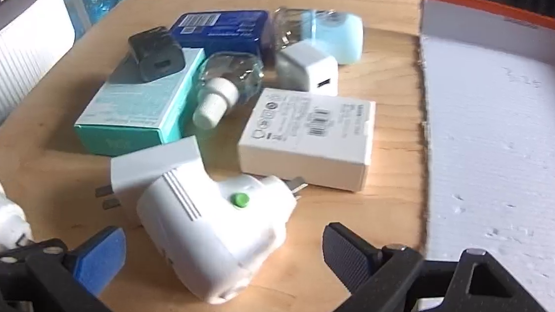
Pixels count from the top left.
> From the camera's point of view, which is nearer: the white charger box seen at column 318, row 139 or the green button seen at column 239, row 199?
the green button
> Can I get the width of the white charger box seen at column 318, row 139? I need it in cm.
about 7.5 cm
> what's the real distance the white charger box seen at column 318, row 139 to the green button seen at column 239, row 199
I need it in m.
about 0.071 m
